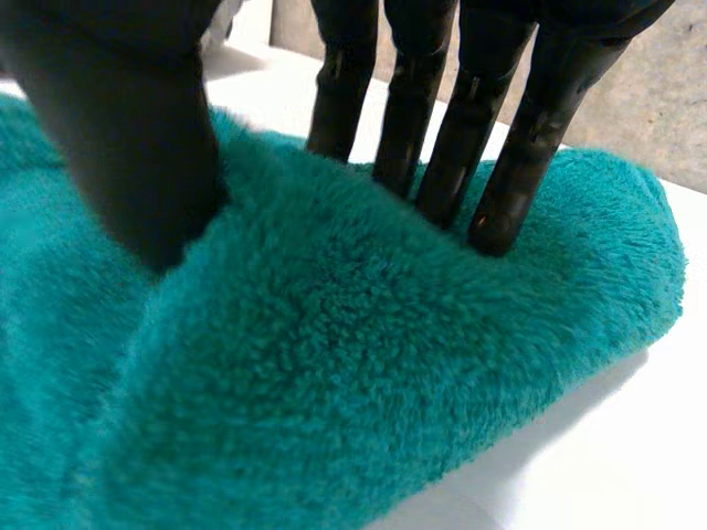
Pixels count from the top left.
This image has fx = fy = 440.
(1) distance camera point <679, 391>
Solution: It's 168 millimetres away.
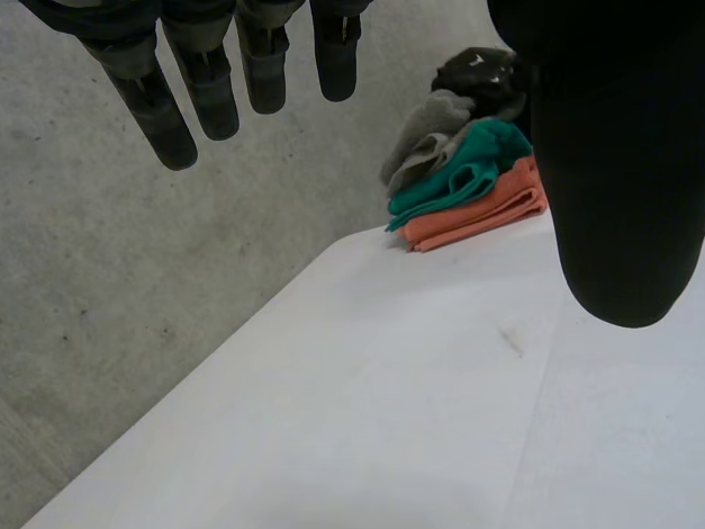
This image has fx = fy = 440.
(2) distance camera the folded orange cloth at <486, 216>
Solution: It's 613 millimetres away.
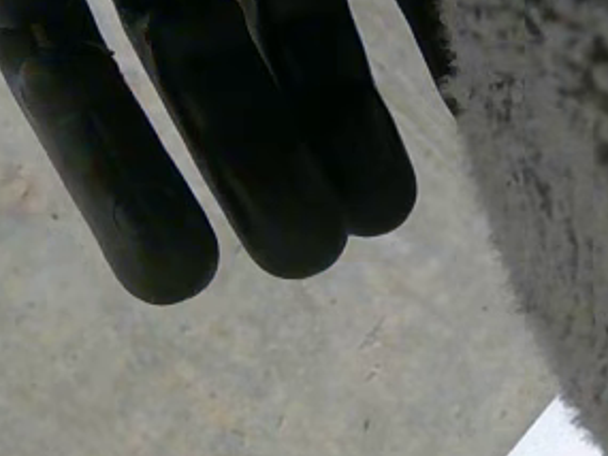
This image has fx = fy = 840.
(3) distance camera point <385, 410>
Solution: It's 636 millimetres away.
